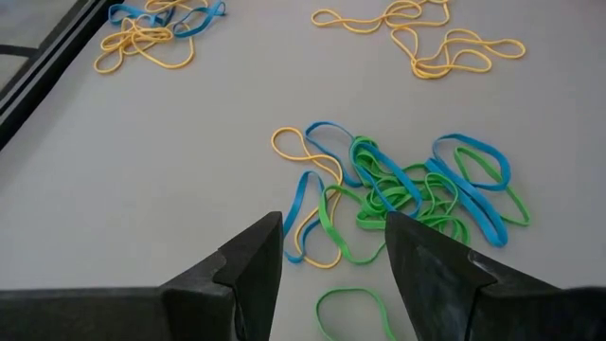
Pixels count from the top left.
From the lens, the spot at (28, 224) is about 24.8 centimetres away.
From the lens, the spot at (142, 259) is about 23.1 centimetres away.
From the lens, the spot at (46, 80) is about 32.1 centimetres away.
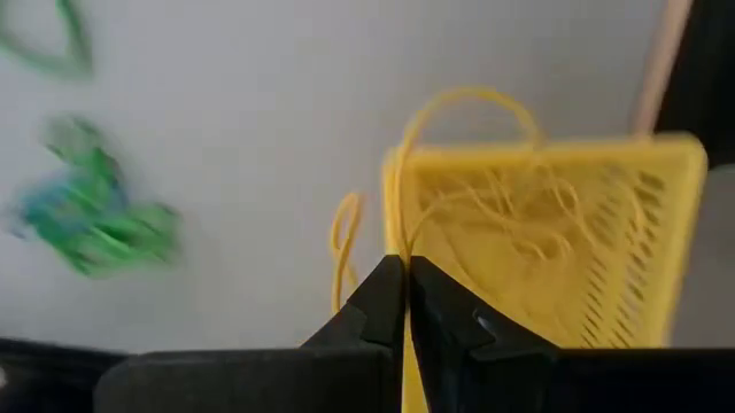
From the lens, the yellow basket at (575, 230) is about 18.5 centimetres away.
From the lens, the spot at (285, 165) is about 20.6 centimetres away.
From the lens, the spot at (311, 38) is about 18.3 centimetres away.
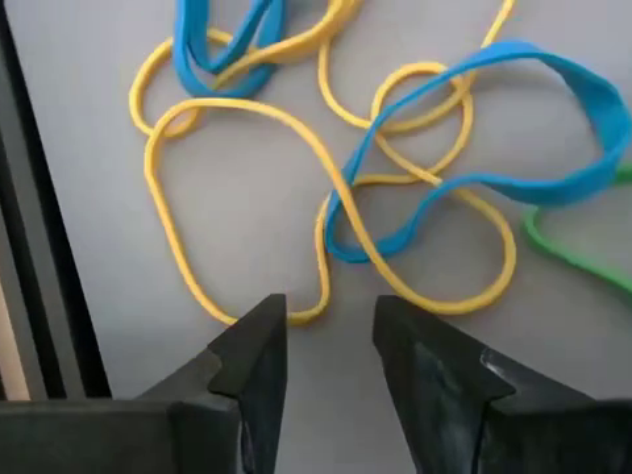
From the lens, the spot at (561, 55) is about 9.5 centimetres away.
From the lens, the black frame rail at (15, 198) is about 11.2 centimetres away.
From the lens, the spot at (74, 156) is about 12.4 centimetres away.
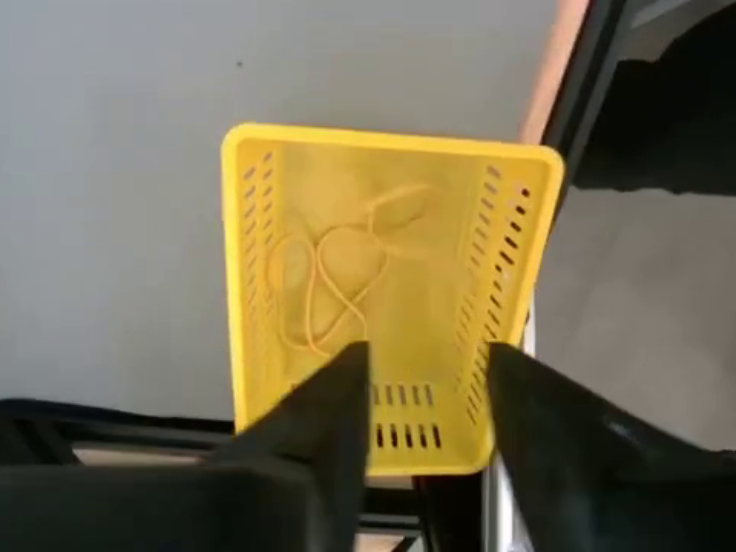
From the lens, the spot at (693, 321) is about 129.1 centimetres away.
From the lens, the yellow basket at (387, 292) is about 24.5 centimetres away.
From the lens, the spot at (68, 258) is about 22.6 centimetres away.
